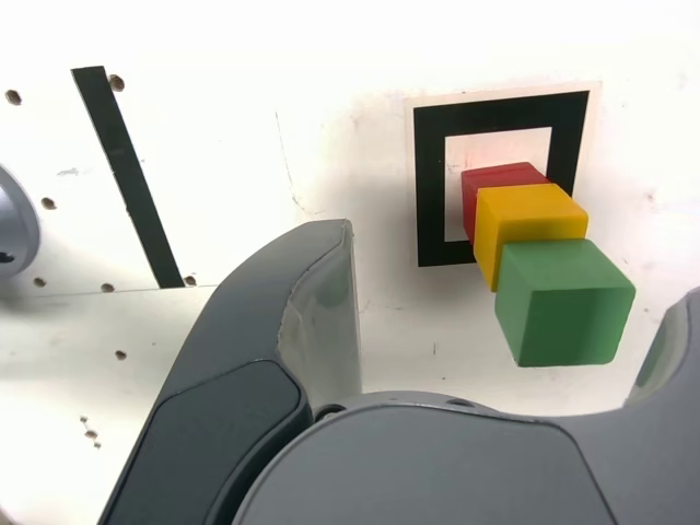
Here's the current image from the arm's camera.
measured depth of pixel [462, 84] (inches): 9
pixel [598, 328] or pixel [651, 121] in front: pixel [598, 328]
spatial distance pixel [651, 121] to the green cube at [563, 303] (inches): 6
